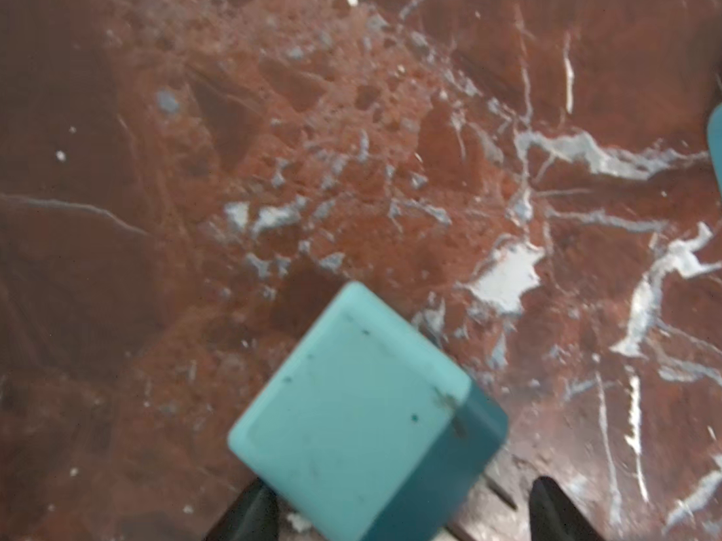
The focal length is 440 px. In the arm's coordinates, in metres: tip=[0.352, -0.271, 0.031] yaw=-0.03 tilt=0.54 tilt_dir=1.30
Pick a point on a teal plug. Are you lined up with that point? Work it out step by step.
Teal plug: pixel (366, 427)
Where the gripper would land: (403, 501)
Gap right in the image: about -0.009 m
Gap up in the image: about 0.018 m
Image right, in the arm's axes = (cos(yaw), sin(yaw)) = (cos(-0.03), sin(-0.03)) = (1.000, -0.030)
Image up, in the arm's axes = (-sin(yaw), cos(yaw)) = (0.030, 1.000)
Move = gap right * image right + gap up * image up = -0.009 * (1.000, -0.030) + 0.018 * (0.030, 1.000) = (-0.008, 0.018) m
New position = tip + move = (0.352, -0.271) + (-0.008, 0.018) = (0.344, -0.253) m
Length of the move = sqrt((-0.008)^2 + 0.018^2) = 0.01970 m
Lined up (within 0.02 m)? 0.01970 < 0.02, so yes
